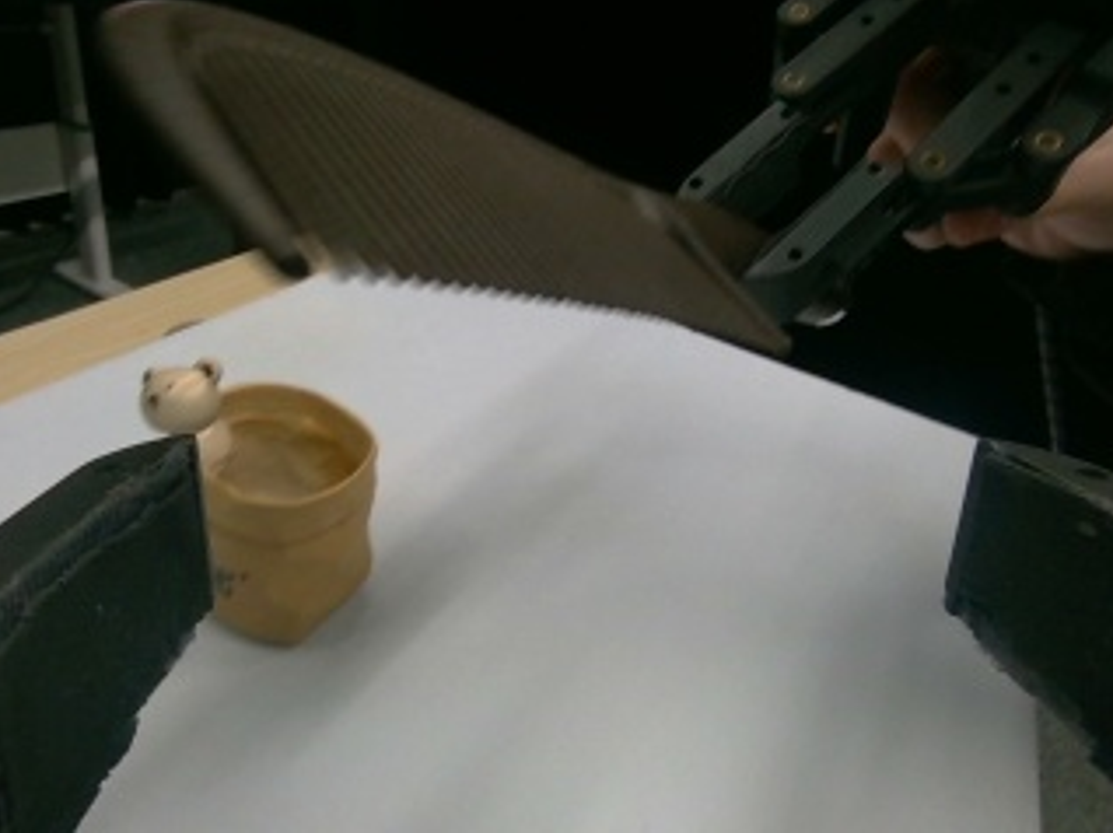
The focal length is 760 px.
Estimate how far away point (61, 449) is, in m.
0.37
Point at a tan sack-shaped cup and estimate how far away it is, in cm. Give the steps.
Pixel: (285, 446)
Endpoints: (288, 386), (288, 642)
Span in pixels = 642 - 386 = 256 px
True span ~ 10.2 cm
Depth = focal length * true span / span in pixels = 760 * 10.2 / 256 = 30.3 cm
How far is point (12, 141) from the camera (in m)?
1.53
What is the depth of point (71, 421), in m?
0.39
